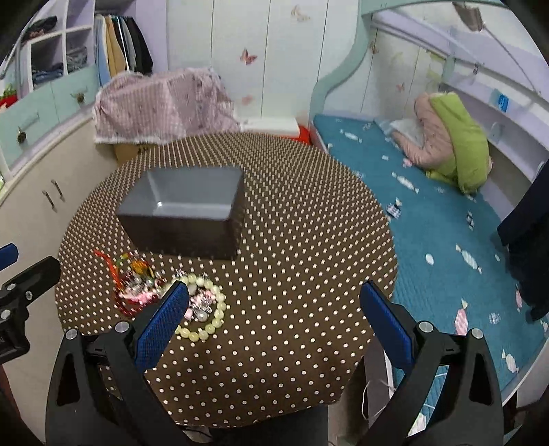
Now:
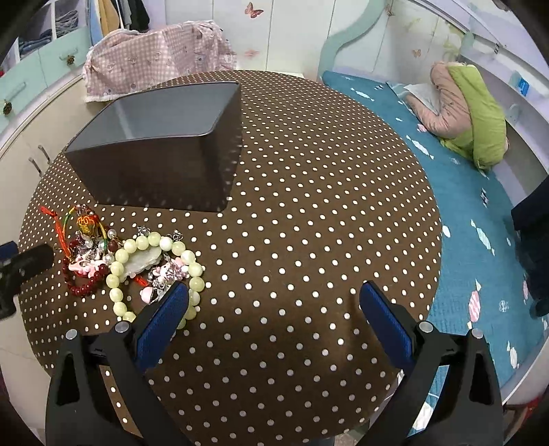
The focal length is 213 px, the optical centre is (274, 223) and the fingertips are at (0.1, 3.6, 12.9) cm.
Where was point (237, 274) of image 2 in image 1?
[246, 300]
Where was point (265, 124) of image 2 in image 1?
[261, 189]
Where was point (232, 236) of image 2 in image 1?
[242, 277]
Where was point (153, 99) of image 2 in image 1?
[178, 176]
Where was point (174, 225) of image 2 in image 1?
[202, 269]
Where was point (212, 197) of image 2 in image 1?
[228, 251]
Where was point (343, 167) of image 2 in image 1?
[325, 221]
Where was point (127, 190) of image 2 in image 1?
[163, 243]
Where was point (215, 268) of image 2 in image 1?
[232, 296]
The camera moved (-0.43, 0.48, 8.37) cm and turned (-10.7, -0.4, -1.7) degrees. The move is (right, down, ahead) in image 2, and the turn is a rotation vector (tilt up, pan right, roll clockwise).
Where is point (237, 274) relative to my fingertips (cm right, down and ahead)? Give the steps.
In image 1: (246, 300)
Lens distortion: too large to triangulate
Depth: about 13.4 cm
Right of the camera = (x - centre x) * depth / focal length = (237 - 274) * 13.4 / 213 = -2.3 cm
Down from the camera = (y - centre y) * depth / focal length = (274 - 223) * 13.4 / 213 = 3.2 cm
From the fingertips = (right, down, depth) - fingertips = (-2.3, 3.2, 13.4) - (0.1, 3.6, 12.9) = (-2.4, -0.4, 0.5) cm
Is that point where the fingertips would close? maybe
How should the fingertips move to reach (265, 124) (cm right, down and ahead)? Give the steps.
In image 1: (261, 189)
Lens distortion: too large to triangulate
Depth: about 23.5 cm
Right of the camera: about -1.1 cm
Down from the camera: about -11.9 cm
From the fingertips = (right, down, depth) - fingertips = (-1.1, -11.9, 23.5) - (0.1, 3.6, 12.9) = (-1.2, -15.5, 10.6) cm
Is that point where the fingertips would close? no
